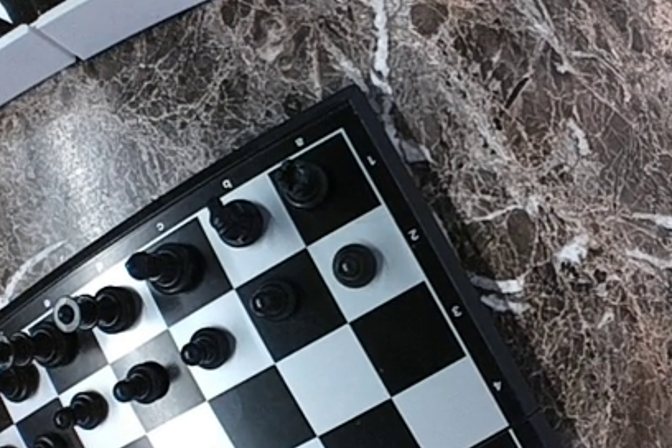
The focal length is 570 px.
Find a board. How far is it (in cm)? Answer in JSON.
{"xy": [381, 409], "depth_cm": 20.3}
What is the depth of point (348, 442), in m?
0.202
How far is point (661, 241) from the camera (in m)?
0.222
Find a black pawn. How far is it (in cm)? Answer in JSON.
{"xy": [208, 350], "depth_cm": 19.4}
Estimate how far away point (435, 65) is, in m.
0.223
